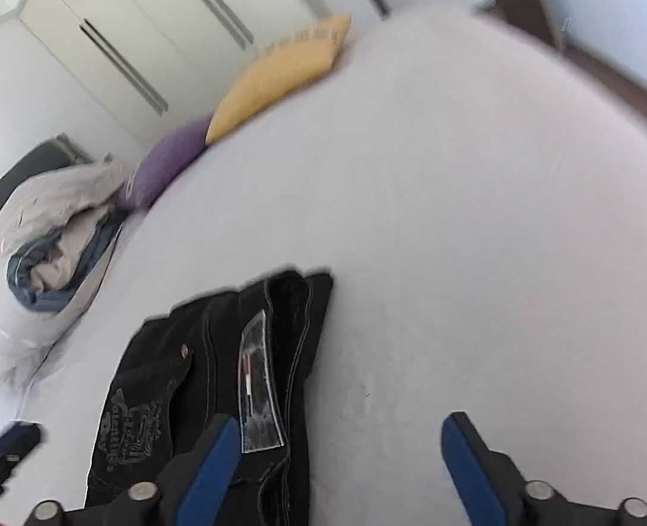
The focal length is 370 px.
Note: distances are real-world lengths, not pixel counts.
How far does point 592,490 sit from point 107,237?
1224 mm

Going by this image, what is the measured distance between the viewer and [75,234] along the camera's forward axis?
916 mm

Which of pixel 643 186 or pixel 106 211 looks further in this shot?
pixel 106 211

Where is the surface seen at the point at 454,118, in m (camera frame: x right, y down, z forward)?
(0.133, -0.154, 0.347)

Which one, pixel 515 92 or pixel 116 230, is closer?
pixel 515 92

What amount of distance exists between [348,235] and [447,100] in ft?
0.709

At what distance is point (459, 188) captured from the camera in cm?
27.3

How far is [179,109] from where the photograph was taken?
7.561 feet

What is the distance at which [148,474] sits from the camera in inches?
8.66

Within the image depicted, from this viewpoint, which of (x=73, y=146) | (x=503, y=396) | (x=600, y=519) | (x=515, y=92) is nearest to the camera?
(x=600, y=519)

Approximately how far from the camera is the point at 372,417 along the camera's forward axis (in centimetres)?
19.0

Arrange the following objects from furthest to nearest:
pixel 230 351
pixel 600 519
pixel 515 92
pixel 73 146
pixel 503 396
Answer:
pixel 73 146
pixel 515 92
pixel 230 351
pixel 503 396
pixel 600 519

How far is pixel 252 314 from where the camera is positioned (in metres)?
0.228

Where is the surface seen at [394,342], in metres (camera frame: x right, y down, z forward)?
(0.043, 0.047, 0.215)

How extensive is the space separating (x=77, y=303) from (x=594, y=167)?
1016 millimetres

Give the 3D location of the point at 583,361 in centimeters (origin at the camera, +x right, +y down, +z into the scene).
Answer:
(12.4, 4.3, 14.0)

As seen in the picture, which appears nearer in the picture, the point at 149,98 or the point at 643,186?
the point at 643,186

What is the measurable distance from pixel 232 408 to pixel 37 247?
2.996 ft

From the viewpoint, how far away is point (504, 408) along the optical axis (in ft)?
0.493

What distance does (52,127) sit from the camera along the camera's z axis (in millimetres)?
1832

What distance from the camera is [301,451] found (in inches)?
6.95

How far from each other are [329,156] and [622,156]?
13.04 inches

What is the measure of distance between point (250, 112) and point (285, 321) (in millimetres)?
822
